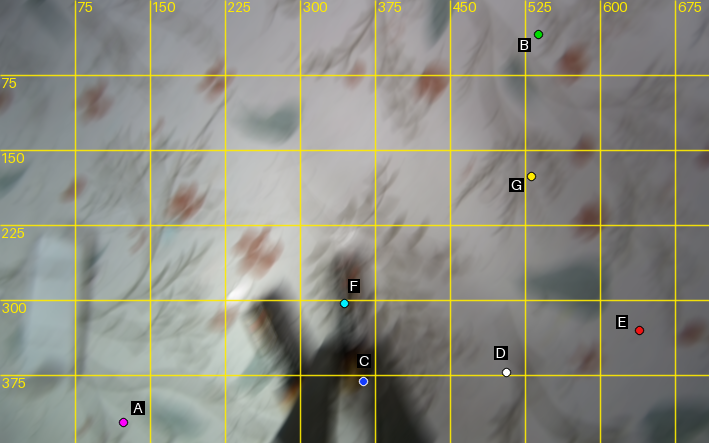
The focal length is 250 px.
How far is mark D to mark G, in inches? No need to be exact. 3
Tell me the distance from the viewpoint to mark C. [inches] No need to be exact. 4
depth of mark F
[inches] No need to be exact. 4
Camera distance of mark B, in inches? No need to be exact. 4
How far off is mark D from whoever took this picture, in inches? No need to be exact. 4
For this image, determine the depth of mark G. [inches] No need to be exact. 4
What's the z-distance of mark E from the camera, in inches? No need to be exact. 4
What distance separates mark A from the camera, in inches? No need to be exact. 4
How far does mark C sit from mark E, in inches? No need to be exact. 4
